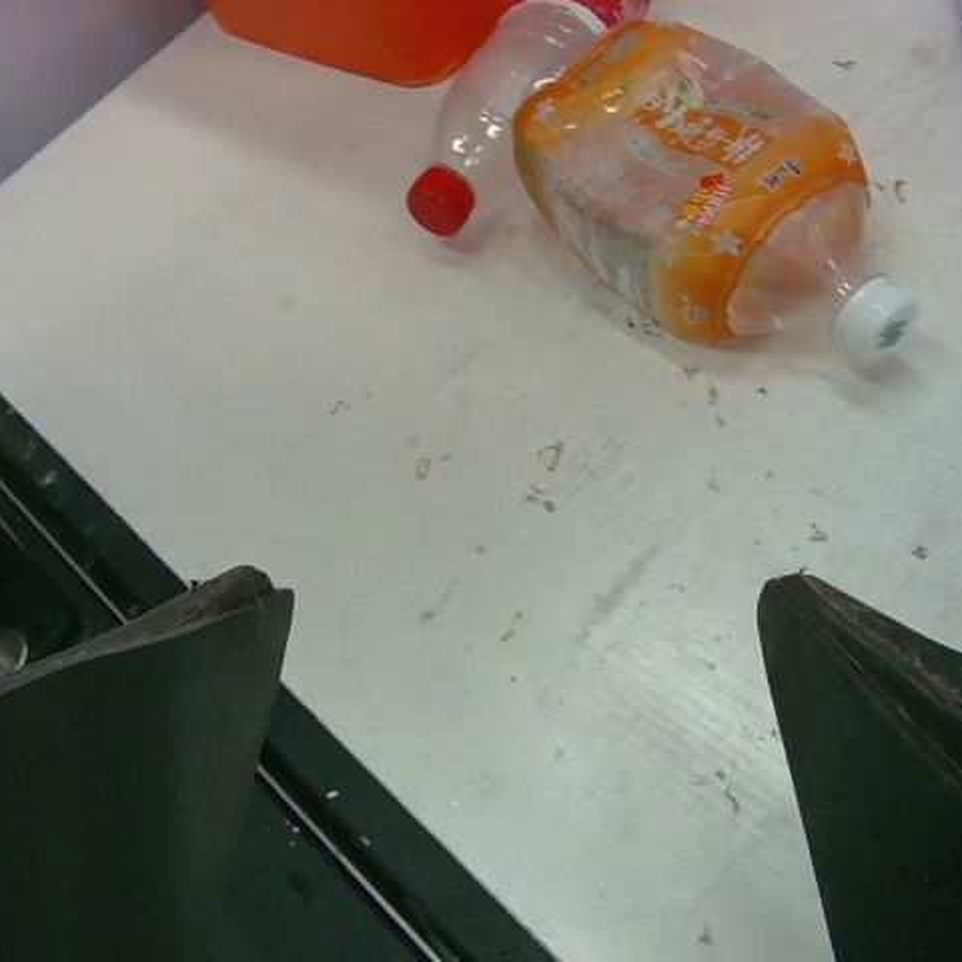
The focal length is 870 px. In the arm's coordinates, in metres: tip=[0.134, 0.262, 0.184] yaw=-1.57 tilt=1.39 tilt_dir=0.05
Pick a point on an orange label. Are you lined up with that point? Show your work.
Orange label: pixel (722, 149)
Going straight down, the gripper lands at: (656, 781)
Error right in the image ≈ 0.051 m
Error up in the image ≈ 0.231 m
Image right, in the arm's axes = (cos(yaw), sin(yaw)) = (cos(-1.57), sin(-1.57)) = (0.001, -1.000)
Image up, in the arm's axes = (-sin(yaw), cos(yaw)) = (1.000, 0.001)
Move = error right × image right + error up × image up = 0.051 × (0.001, -1.000) + 0.231 × (1.000, 0.001) = (0.231, -0.051) m
Target = tip + move = (0.134, 0.262) + (0.231, -0.051) = (0.365, 0.211) m
Distance to move = √(0.231² + (-0.051)²) = 0.237 m
Lined up (within 0.02 m)? 0.237 ≥ 0.02, so no
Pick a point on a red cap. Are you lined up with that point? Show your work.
Red cap: pixel (439, 195)
Going straight down, the gripper lands at: (656, 781)
Error right in the image ≈ -0.082 m
Error up in the image ≈ 0.270 m
Image right, in the arm's axes = (cos(yaw), sin(yaw)) = (cos(-1.57), sin(-1.57)) = (0.001, -1.000)
Image up, in the arm's axes = (-sin(yaw), cos(yaw)) = (1.000, 0.001)
Move = error right × image right + error up × image up = -0.082 × (0.001, -1.000) + 0.270 × (1.000, 0.001) = (0.270, 0.082) m
Target = tip + move = (0.134, 0.262) + (0.270, 0.082) = (0.404, 0.344) m
Distance to move = √(0.270² + 0.082²) = 0.282 m
Lined up (within 0.02 m)? 0.282 ≥ 0.02, so no
